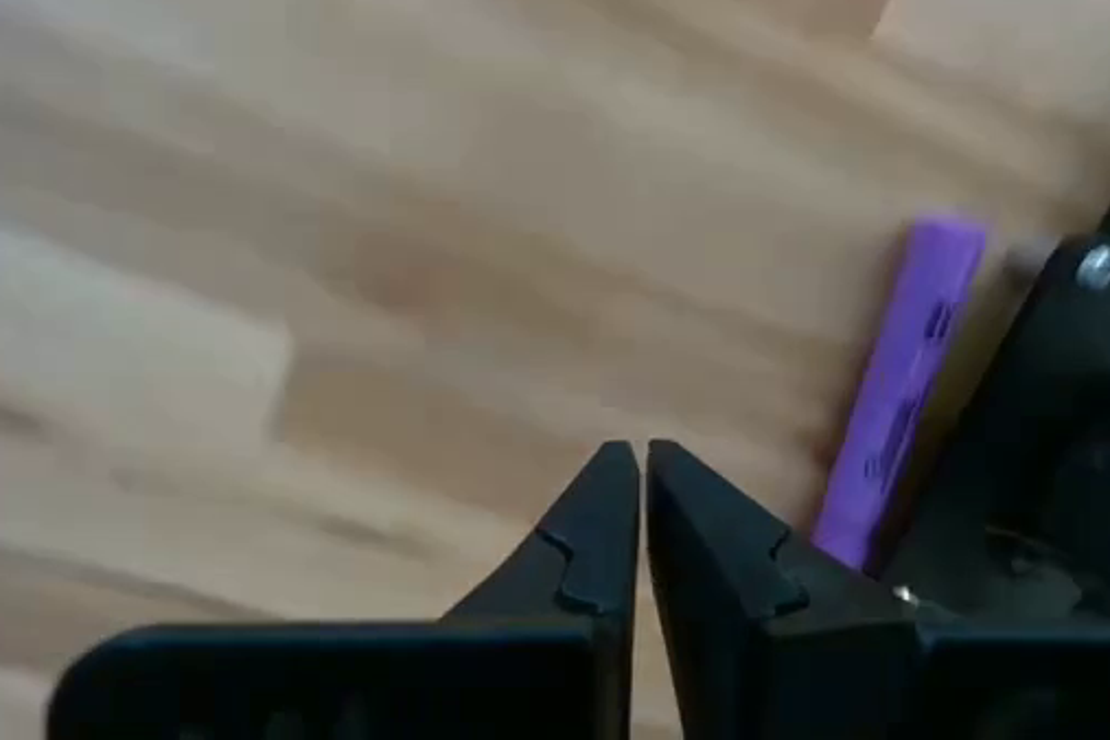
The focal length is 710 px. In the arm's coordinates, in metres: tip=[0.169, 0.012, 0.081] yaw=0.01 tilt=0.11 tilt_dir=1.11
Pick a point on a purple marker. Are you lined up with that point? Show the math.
Purple marker: pixel (898, 386)
Going straight down, the gripper lands at: (597, 322)
Offset right in the image ≈ 0.086 m
Offset up in the image ≈ -0.017 m
Image right, in the arm's axes = (cos(yaw), sin(yaw)) = (cos(0.01), sin(0.01)) = (1.000, 0.010)
Image up, in the arm's axes = (-sin(yaw), cos(yaw)) = (-0.010, 1.000)
Move = offset right × image right + offset up × image up = 0.086 × (1.000, 0.010) + (-0.017) × (-0.010, 1.000) = (0.086, -0.016) m
Target = tip + move = (0.169, 0.012) + (0.086, -0.016) = (0.255, -0.004) m
Length of the move = √(0.086² + (-0.016)²) = 0.087 m
Lined up (within 0.02 m)? 0.087 ≥ 0.02, so no
